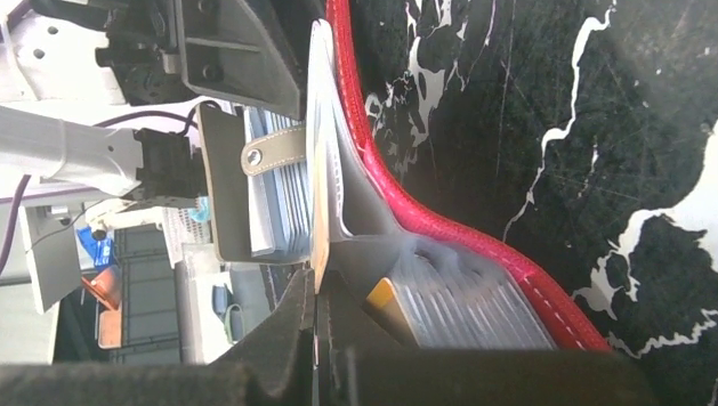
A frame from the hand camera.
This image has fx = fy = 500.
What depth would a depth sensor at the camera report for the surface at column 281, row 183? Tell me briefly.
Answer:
It's about 29.4 cm away.
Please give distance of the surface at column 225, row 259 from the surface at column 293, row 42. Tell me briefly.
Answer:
I'd say 13.7 cm.
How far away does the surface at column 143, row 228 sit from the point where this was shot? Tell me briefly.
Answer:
The depth is 291.1 cm.
